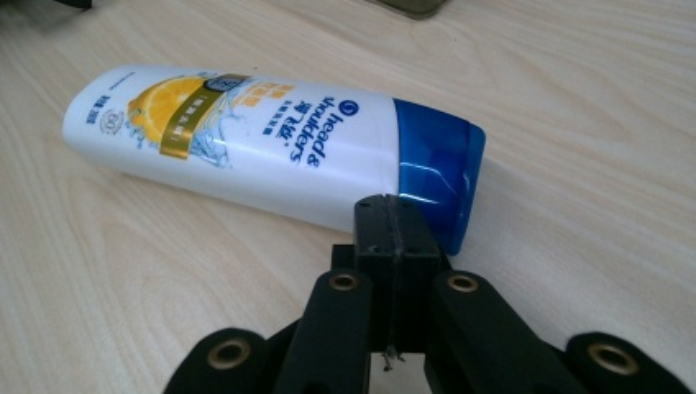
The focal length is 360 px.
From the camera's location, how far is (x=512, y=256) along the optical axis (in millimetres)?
123

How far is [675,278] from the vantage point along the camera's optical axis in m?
0.112

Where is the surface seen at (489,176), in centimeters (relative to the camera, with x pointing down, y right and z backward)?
(-0.8, 5.6, -14.0)

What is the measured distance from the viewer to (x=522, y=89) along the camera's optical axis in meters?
0.160

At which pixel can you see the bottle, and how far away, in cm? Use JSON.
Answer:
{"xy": [271, 140], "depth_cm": 12.3}

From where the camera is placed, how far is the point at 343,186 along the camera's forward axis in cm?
10.4

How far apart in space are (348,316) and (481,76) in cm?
14.6

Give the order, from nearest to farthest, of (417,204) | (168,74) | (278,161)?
(417,204) < (278,161) < (168,74)

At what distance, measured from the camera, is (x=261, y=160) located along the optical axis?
123 mm

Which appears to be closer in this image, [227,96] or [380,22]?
[227,96]

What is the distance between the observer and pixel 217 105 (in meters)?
0.132

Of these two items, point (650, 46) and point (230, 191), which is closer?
point (230, 191)

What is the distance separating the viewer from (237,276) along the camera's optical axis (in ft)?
0.446

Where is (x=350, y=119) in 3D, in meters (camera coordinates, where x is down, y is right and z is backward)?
(-0.027, 0.001, -0.122)

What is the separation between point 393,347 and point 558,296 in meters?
0.069

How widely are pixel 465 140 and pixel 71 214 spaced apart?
0.177 m

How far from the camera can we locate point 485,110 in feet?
0.514
